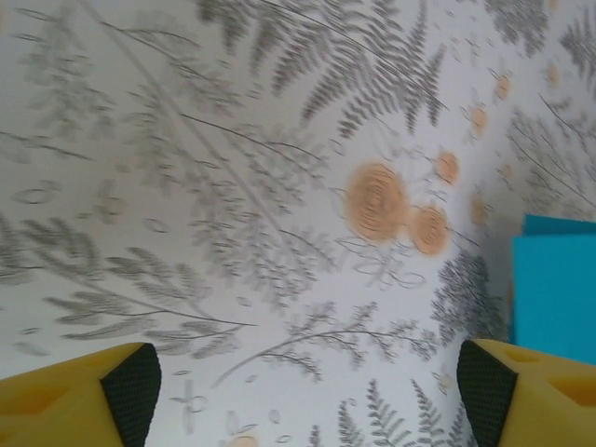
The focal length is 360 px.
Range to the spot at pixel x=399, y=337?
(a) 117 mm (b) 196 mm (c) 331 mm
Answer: (b) 196 mm
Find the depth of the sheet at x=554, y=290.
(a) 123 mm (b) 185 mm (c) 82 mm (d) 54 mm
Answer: (b) 185 mm
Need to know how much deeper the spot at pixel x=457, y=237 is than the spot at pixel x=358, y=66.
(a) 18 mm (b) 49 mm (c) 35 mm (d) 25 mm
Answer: (c) 35 mm
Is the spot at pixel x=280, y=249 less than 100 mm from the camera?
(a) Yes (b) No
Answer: (b) No
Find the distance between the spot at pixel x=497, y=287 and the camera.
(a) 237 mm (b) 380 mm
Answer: (a) 237 mm
